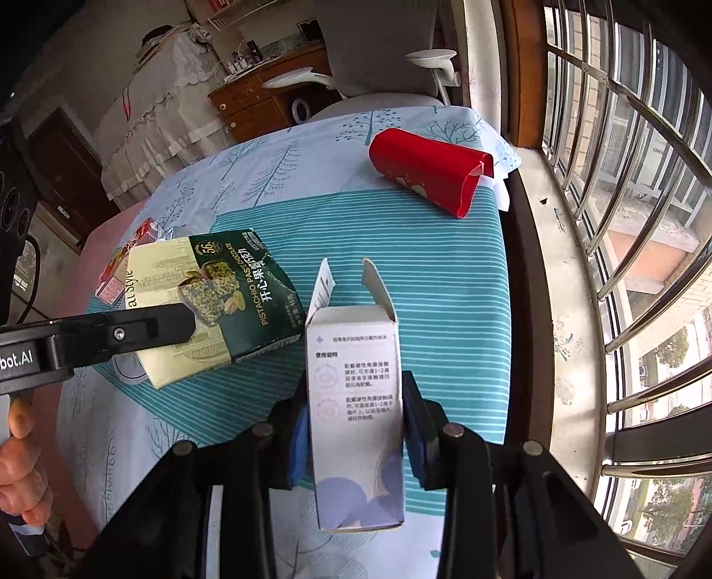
Between pixel column 127, row 297 and the white box located at column 354, row 401, how far is it, in cm?
11.8 cm
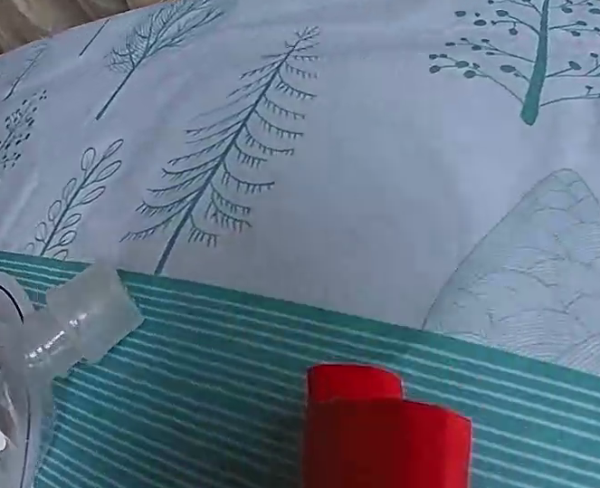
Between pixel column 137, row 65 and pixel column 98, row 421, how far is it, in cm?
22.1 cm
